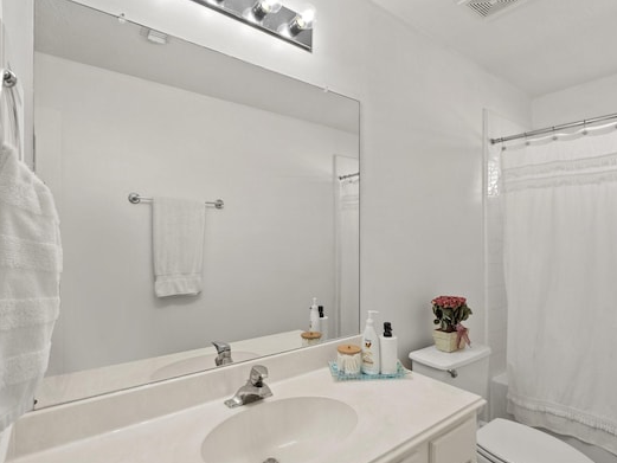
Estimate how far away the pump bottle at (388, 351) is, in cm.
134.9
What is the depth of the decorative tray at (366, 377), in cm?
132.3
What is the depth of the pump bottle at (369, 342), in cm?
135.7
